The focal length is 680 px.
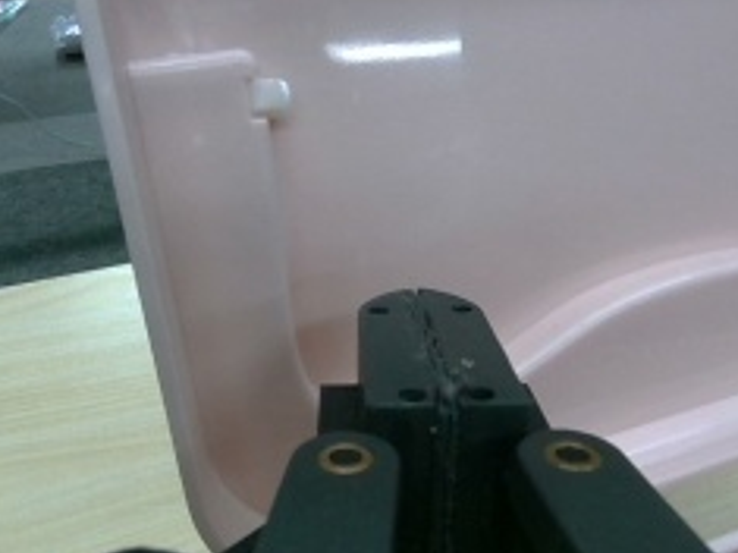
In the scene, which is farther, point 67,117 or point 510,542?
point 67,117

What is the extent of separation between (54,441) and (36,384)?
0.032 meters

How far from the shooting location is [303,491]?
66 mm

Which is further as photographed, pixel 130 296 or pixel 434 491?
pixel 130 296

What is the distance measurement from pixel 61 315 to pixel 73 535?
0.114 m

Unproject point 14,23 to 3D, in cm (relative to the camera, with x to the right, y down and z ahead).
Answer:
(-97.3, -69.2, 186.5)

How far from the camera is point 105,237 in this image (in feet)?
4.194

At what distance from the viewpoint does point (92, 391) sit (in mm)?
289

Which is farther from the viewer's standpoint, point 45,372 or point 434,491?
point 45,372

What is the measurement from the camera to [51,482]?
25.8 cm

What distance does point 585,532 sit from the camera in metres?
0.060

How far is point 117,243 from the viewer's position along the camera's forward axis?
1.267m

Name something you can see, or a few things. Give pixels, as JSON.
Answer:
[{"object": "lid", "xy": [642, 127]}]

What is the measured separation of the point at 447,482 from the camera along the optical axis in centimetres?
8.1

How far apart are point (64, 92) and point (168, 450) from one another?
158.9 centimetres

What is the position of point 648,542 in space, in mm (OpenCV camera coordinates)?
(24, 23, 58)

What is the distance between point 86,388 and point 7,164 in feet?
4.332

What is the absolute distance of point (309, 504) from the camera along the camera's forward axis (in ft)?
0.209
